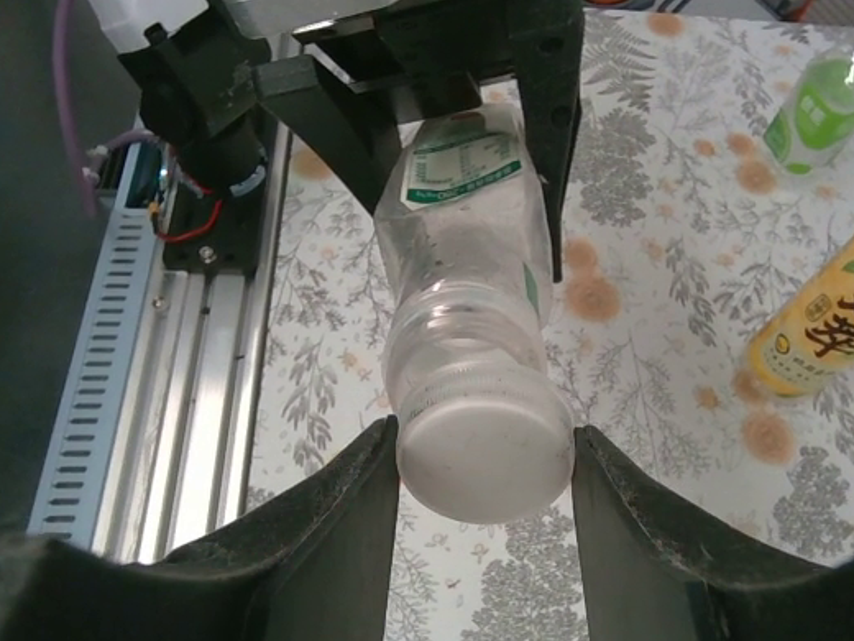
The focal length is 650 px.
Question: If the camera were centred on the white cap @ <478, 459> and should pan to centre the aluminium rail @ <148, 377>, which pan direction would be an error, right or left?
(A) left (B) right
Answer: (B) right

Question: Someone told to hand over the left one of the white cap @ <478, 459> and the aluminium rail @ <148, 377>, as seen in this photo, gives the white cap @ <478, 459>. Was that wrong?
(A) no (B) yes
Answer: (B) yes

